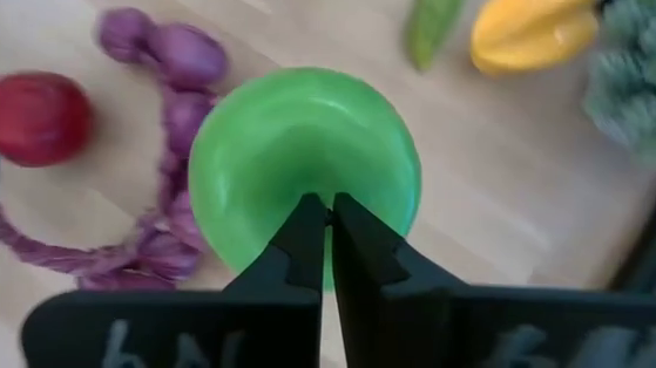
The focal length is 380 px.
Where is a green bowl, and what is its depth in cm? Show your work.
Pixel: (304, 134)
Endpoints: (189, 186), (411, 137)
Apparent size = sqrt((411 - 189)**2 + (186 - 137)**2) = 227 px
True size ~ 7.2 cm
Depth = focal length * true size / apparent size = 380 * 7.2 / 227 = 12.1 cm
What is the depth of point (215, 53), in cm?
26.8
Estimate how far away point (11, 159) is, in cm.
29.2
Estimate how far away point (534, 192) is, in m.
0.314
